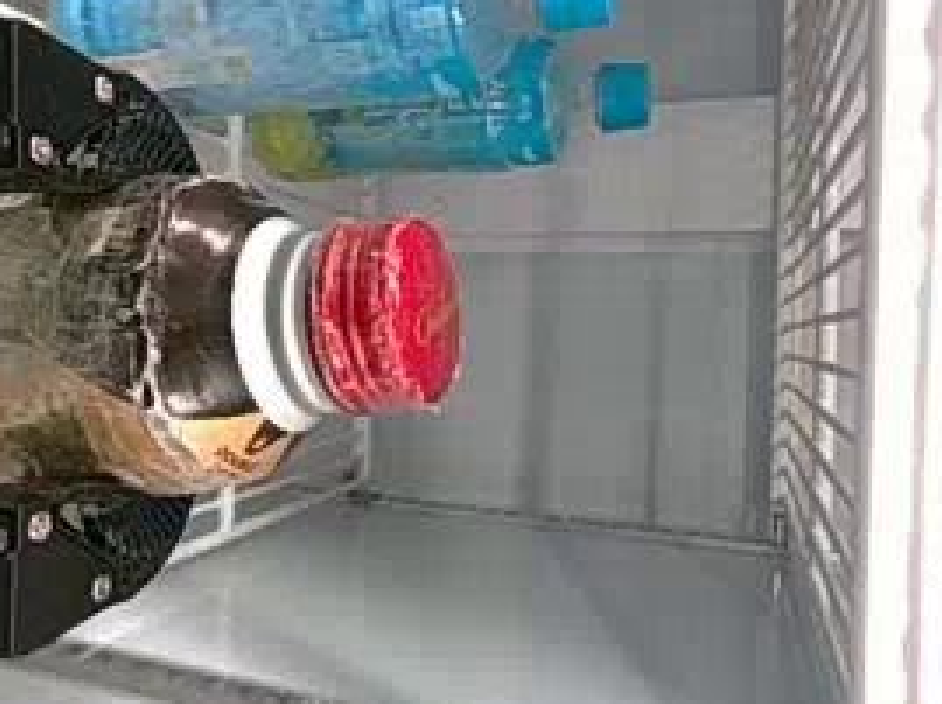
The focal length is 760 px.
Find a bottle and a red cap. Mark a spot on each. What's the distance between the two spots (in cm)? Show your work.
Bottle: at (117, 337), depth ~ 12.2 cm
Red cap: at (386, 288), depth ~ 11.5 cm
Difference in the image plane ~ 4.5 cm
Depth difference = 12.2 - 11.5 = 0.7 cm
Distance = sqrt(difference in the image plane**2 + depth difference**2) = sqrt(4.5**2 + 0.7**2) = 4.6 cm
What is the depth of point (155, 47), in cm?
26.8
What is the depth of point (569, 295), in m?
0.523
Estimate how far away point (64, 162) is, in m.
0.133
